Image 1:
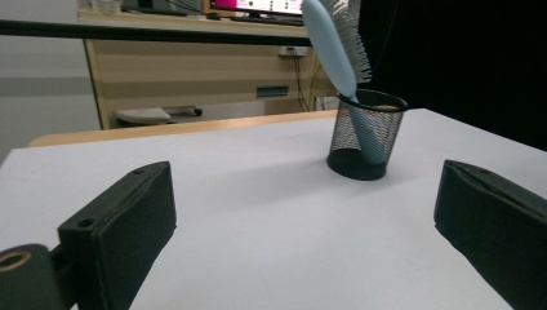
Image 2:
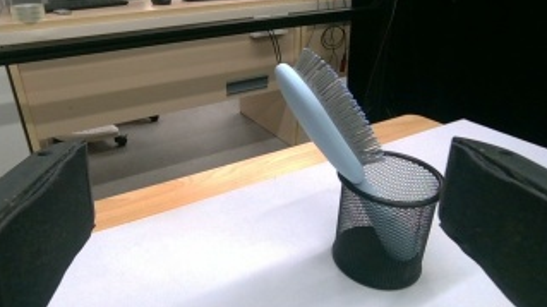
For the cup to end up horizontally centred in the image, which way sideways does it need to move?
Left
